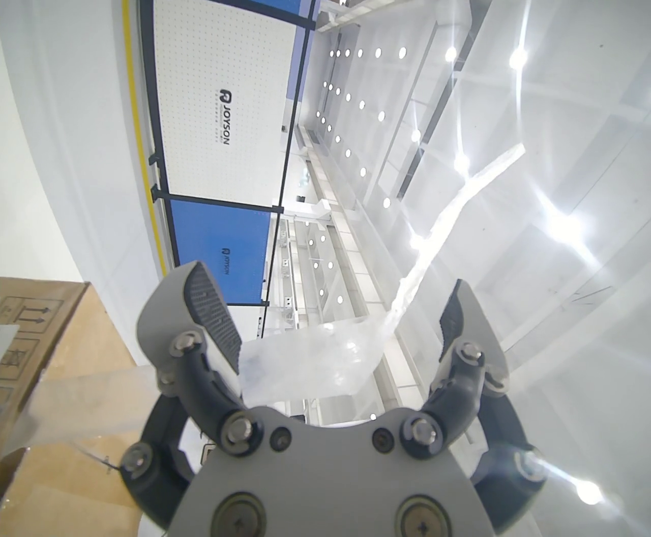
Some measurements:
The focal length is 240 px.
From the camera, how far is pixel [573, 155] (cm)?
291.2 centimetres
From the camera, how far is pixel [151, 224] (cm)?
217.4 centimetres
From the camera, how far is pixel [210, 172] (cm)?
211.9 centimetres
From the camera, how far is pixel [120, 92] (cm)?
144.5 centimetres
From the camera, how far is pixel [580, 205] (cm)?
286.8 centimetres
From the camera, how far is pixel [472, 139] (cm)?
423.0 centimetres
